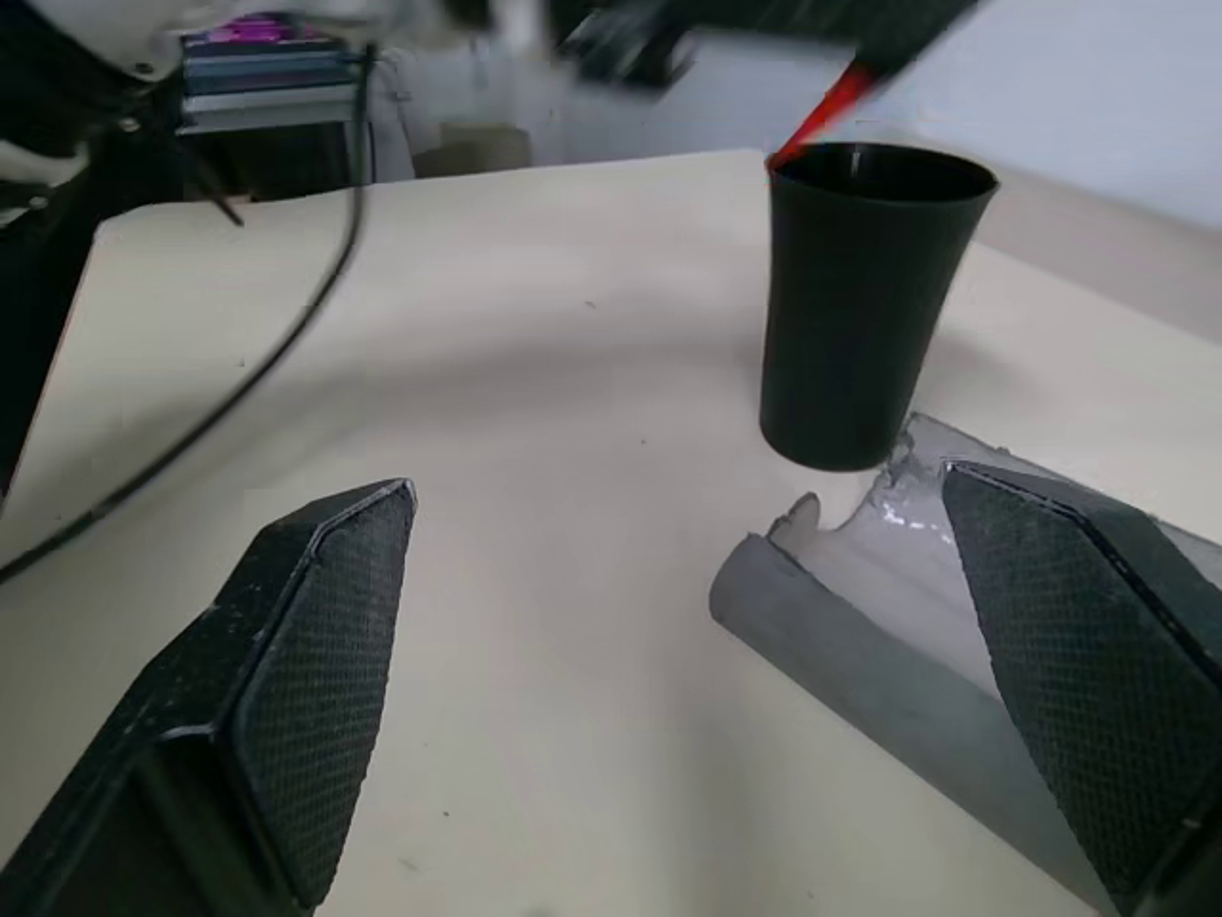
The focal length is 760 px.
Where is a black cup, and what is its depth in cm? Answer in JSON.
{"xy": [846, 335], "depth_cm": 27.4}
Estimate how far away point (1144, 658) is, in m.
0.06
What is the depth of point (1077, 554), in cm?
7.3
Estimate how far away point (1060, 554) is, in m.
0.08
